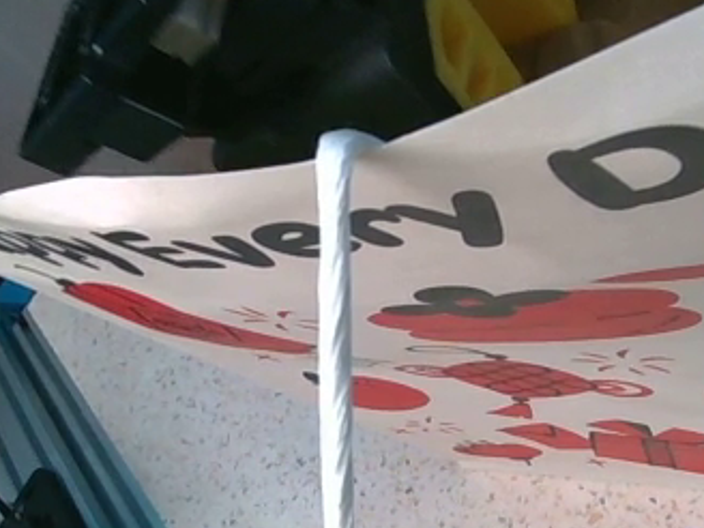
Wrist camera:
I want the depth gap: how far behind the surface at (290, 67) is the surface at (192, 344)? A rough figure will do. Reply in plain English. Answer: I'd say 3 inches.
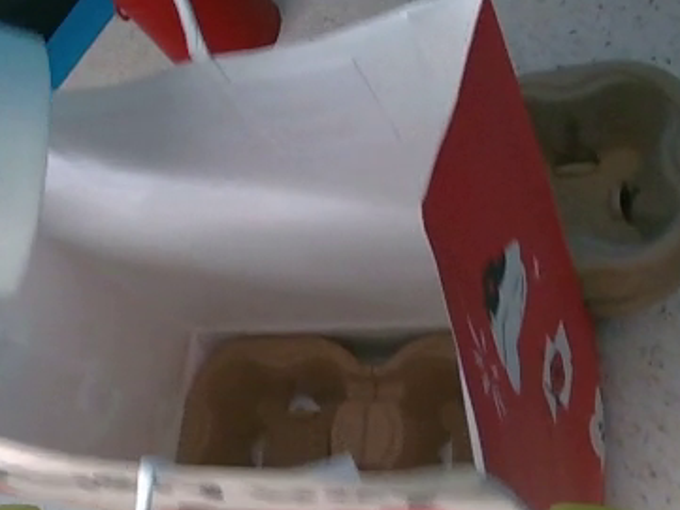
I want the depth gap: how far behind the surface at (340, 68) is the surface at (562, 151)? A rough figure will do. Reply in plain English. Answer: I'd say 7 inches.
